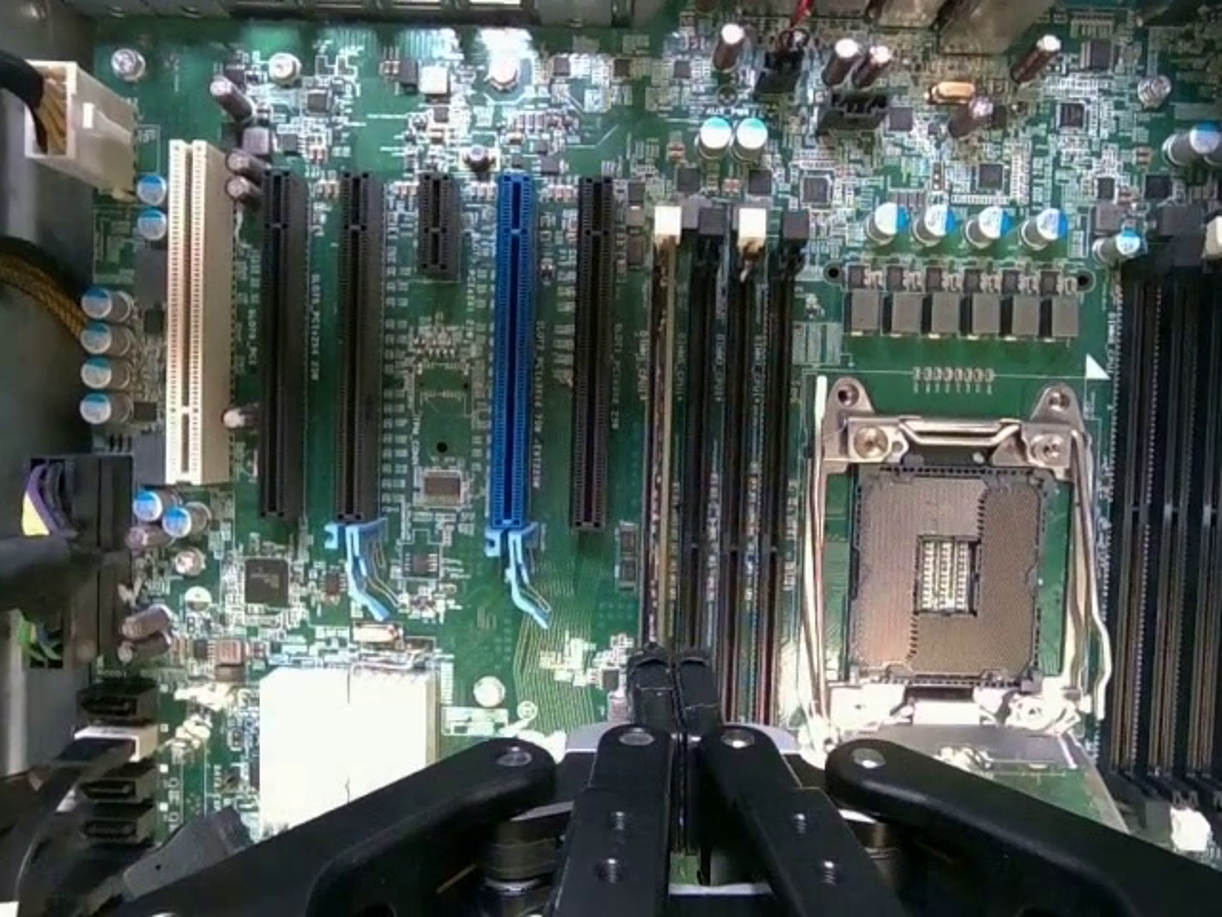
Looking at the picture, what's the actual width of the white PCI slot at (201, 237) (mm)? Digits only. 15
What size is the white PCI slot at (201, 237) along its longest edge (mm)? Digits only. 84
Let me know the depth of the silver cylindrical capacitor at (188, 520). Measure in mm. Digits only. 194
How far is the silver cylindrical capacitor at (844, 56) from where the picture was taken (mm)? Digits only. 183
